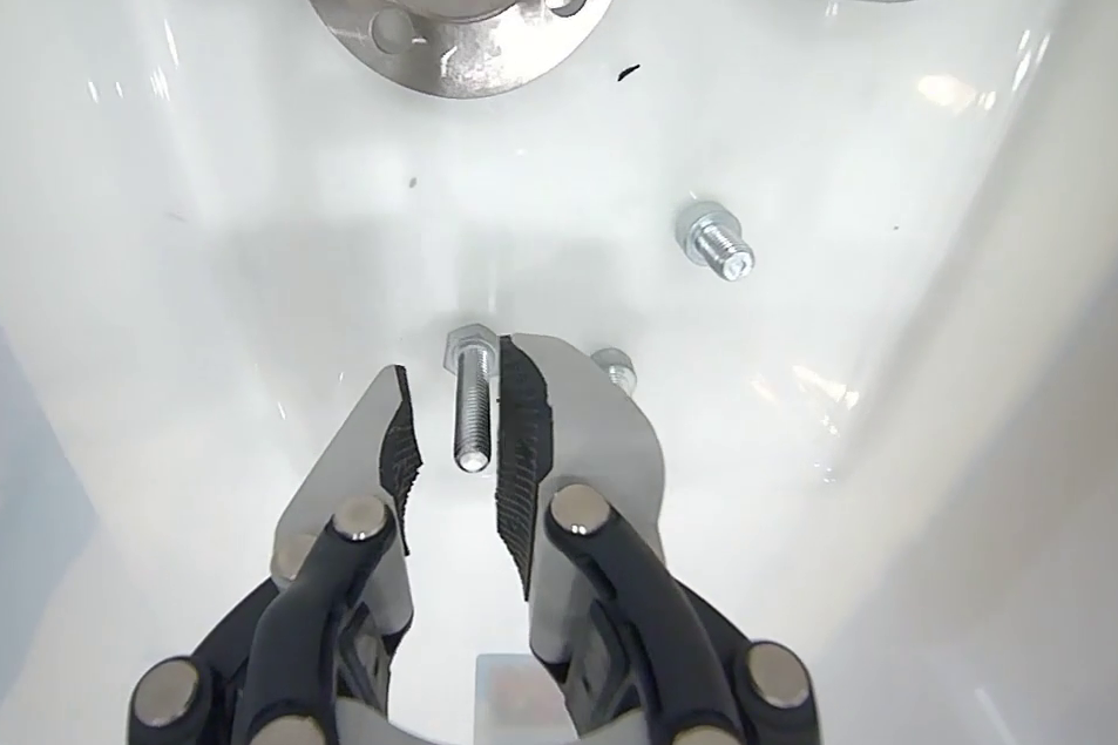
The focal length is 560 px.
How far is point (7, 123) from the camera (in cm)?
10.9
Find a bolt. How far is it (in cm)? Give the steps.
Position in the image: (707, 231)
Edges: (687, 257), (740, 227)
Apparent size = √((740 − 687)² + (257 − 227)²) = 61 px
Real size ≈ 1.3 cm
Depth = focal length × real size / apparent size = 560 × 1.3 / 61 = 11.9 cm
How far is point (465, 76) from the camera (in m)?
0.098
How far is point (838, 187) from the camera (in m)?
0.118
